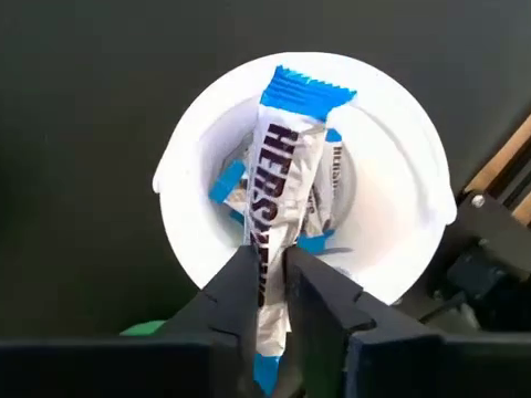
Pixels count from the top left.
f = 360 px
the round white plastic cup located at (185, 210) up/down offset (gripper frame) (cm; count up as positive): -2.1
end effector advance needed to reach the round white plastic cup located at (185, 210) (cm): 9.0
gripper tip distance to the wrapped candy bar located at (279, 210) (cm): 2.1
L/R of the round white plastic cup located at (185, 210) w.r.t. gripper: left
